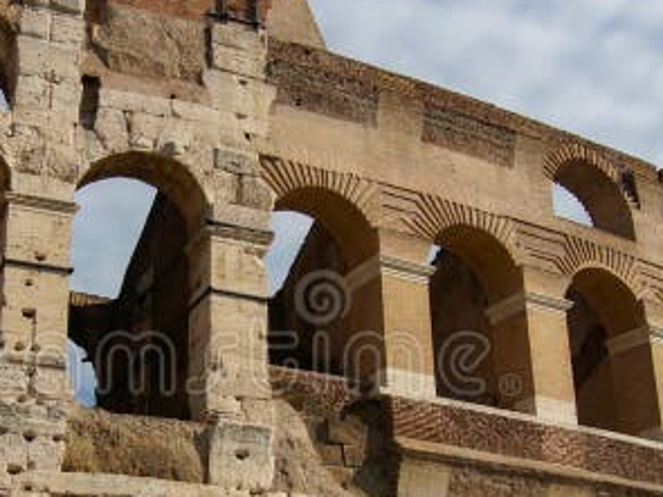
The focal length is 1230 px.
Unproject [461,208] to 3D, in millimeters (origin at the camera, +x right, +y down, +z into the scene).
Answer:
(1638, -504, 16106)

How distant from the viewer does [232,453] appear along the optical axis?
12993 millimetres

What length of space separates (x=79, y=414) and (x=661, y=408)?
27.3 feet

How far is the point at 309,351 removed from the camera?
18.9 m

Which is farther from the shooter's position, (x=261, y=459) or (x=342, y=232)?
(x=342, y=232)

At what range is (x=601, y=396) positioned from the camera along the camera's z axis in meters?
19.6

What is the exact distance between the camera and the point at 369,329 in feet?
48.8

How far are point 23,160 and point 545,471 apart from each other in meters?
7.11

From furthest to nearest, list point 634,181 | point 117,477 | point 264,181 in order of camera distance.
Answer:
point 634,181 → point 264,181 → point 117,477

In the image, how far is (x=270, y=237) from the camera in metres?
14.2

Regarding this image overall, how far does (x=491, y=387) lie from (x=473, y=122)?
3.53m

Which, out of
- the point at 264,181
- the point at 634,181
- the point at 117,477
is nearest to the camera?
the point at 117,477

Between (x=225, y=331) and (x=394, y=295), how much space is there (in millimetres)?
2350

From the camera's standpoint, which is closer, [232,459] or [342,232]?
[232,459]

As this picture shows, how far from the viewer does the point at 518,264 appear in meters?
16.2

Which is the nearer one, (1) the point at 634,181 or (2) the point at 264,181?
(2) the point at 264,181

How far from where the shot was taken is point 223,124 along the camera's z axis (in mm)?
14746

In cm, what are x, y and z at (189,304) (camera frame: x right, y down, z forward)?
(-168, 67, 1453)

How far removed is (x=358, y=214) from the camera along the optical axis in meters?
15.2

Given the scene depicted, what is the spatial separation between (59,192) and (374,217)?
399cm

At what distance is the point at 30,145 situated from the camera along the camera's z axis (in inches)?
530

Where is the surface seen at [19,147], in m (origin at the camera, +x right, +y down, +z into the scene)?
(-3.45, -1.13, 13.39)

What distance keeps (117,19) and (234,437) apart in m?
5.25
